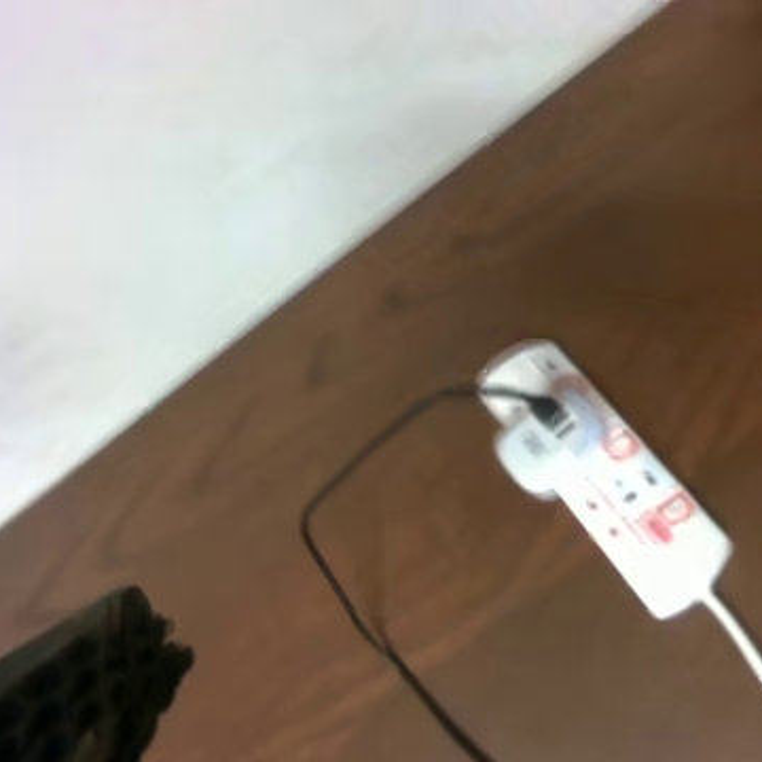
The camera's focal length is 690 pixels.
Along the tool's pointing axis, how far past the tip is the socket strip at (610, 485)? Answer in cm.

Ignoring sideways offset, the socket strip at (610, 485) is ahead of the fingertips along the approach axis by 31.0 centimetres.

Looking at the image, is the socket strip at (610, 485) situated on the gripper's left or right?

Relative to my fingers, the socket strip at (610, 485) is on my right.

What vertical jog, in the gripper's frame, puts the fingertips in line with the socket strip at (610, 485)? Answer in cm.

In the tool frame, the vertical correction needed to align with the socket strip at (610, 485) is 18.0 centimetres down.

